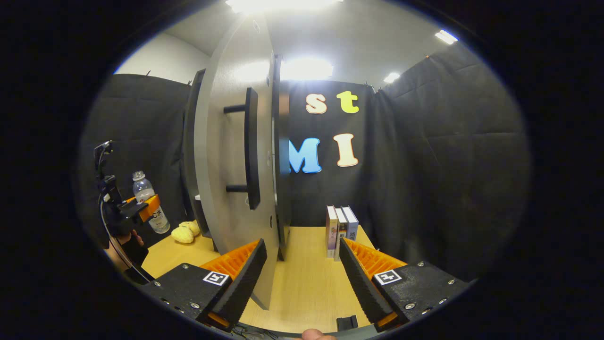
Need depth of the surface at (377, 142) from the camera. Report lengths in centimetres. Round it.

About 104 centimetres

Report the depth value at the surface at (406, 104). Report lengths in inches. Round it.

About 30 inches

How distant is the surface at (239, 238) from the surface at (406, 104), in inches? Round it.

About 47 inches

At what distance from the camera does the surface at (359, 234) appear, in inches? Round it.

About 29 inches

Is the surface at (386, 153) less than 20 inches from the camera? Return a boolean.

False

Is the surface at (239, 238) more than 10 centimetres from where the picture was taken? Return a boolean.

True

